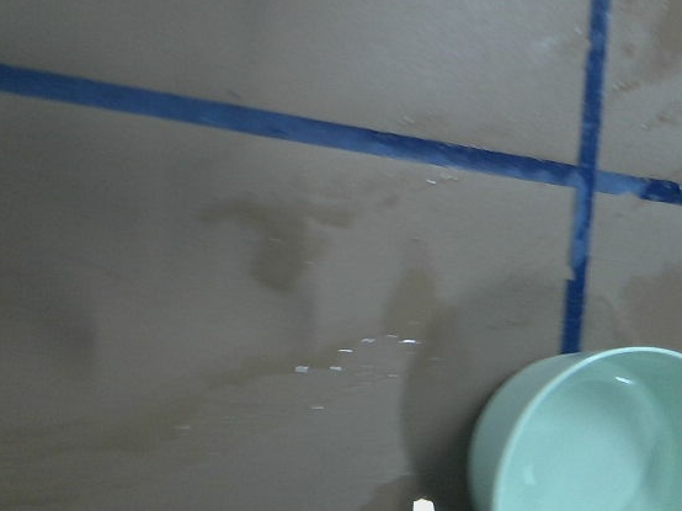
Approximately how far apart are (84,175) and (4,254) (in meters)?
0.04

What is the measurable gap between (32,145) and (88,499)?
13.5cm

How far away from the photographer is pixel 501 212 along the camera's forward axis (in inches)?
9.92

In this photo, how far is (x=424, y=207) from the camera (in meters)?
0.24

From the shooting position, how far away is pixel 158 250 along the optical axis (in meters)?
0.22

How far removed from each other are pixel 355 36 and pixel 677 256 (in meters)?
0.18

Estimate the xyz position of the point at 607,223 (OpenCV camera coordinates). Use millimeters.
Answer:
(122, -15, 263)

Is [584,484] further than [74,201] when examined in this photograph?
Yes

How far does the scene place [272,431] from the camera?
0.760 feet

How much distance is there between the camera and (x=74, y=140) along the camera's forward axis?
215 mm

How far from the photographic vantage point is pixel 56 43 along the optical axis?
0.21 metres

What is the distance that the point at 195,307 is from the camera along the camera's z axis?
225 millimetres

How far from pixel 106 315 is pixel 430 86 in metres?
0.16

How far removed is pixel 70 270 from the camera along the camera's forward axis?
0.21 meters

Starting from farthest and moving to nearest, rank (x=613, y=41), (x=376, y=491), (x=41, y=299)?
1. (x=613, y=41)
2. (x=376, y=491)
3. (x=41, y=299)

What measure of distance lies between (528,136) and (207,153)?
0.456 feet

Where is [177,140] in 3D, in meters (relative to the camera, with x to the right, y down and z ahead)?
(-0.063, -0.045, 0.223)

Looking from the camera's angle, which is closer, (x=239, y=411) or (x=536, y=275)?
(x=239, y=411)

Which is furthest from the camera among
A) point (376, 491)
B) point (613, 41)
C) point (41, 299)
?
point (613, 41)

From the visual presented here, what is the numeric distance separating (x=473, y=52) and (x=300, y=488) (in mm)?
198

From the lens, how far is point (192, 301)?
0.23m

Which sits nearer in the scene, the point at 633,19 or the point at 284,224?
the point at 284,224

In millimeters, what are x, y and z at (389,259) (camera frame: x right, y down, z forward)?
(20, 2, 241)
